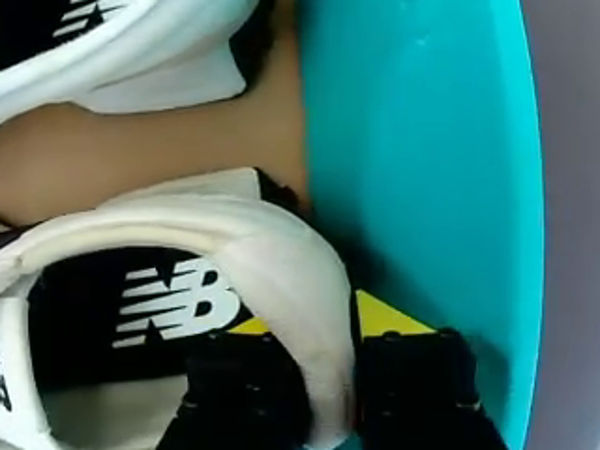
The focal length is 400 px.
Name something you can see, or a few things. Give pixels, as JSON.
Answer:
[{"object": "shoe", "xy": [79, 435]}]

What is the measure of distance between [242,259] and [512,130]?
2.51 inches

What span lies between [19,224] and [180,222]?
0.134 meters

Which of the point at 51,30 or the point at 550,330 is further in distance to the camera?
the point at 550,330

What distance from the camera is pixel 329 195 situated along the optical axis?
170 millimetres

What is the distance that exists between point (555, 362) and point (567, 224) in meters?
0.120

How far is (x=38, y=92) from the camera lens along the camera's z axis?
8.4 cm

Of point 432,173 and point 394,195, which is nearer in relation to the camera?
point 432,173

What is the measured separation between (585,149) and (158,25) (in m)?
0.307

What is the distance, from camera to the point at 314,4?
15.1 cm

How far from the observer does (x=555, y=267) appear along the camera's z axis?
0.249m

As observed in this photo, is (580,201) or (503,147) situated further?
(580,201)

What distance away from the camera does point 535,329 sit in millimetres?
71

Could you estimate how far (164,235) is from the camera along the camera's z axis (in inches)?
3.63

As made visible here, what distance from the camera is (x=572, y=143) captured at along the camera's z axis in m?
0.243

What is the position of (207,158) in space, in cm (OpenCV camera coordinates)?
(-4.4, -3.0, 18.0)

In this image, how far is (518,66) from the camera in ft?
0.203

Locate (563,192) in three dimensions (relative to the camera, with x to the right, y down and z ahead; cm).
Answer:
(19.3, -1.6, 24.5)
